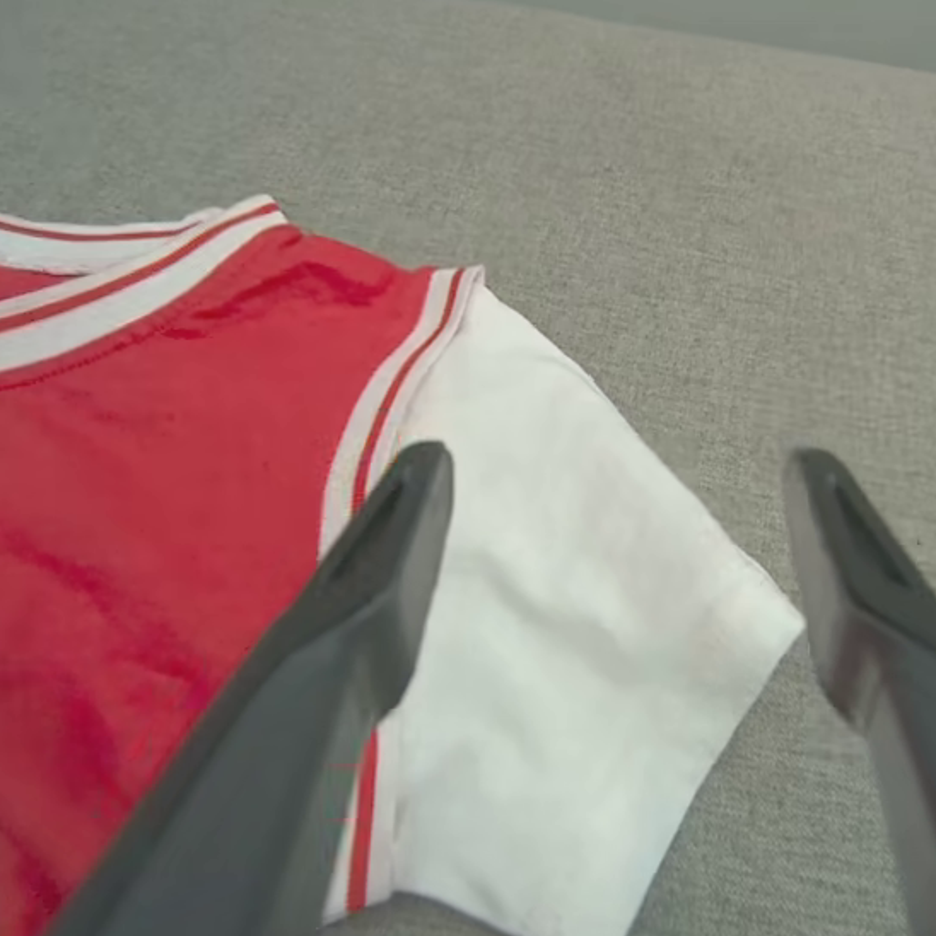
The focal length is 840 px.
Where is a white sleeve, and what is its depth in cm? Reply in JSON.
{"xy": [615, 627], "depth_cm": 19.0}
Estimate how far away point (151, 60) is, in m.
0.32
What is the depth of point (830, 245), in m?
0.28
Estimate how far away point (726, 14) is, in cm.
55.7
